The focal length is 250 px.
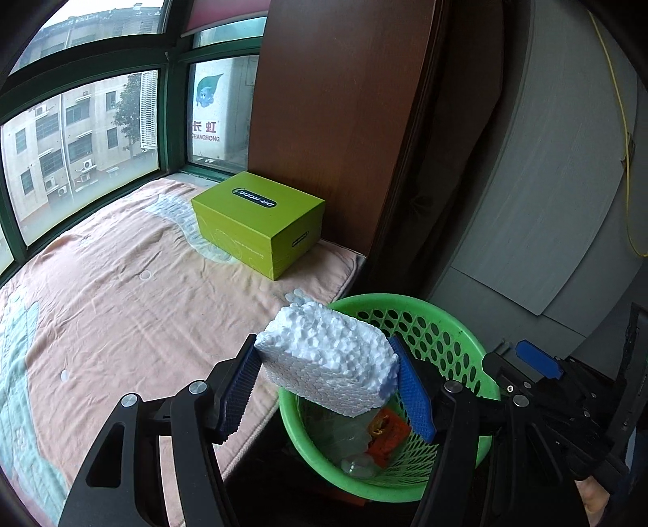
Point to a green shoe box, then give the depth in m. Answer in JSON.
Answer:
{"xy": [259, 223], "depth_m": 0.357}

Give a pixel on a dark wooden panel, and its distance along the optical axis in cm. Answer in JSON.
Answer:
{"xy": [344, 122], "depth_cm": 35.3}

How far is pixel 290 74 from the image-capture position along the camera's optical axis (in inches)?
13.01

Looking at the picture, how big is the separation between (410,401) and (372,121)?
0.386 m

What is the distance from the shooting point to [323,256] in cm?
45.4

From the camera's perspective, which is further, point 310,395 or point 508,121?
point 508,121

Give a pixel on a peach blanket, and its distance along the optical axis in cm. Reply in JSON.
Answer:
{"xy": [122, 304], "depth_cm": 30.4}

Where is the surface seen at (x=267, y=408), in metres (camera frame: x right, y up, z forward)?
(-0.063, -0.147, 0.246)

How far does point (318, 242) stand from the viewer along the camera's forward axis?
1.589 ft

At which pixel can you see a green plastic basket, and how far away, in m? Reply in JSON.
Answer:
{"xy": [450, 324], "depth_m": 0.322}

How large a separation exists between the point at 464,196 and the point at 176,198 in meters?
0.805

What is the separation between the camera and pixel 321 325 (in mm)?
105

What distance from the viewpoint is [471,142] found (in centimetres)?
51.3

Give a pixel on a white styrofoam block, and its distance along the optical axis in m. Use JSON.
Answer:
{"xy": [328, 357], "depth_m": 0.095}

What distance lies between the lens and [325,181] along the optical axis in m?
0.431

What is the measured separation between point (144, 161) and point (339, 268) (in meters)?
0.772

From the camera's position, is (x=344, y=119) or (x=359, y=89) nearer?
(x=359, y=89)

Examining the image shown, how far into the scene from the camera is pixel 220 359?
0.280 metres

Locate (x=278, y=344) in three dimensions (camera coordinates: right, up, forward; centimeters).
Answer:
(-1.9, -2.8, 10.0)

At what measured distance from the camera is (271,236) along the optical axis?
0.337m

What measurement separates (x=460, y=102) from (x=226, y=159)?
0.914 m

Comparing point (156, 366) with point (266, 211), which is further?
point (266, 211)
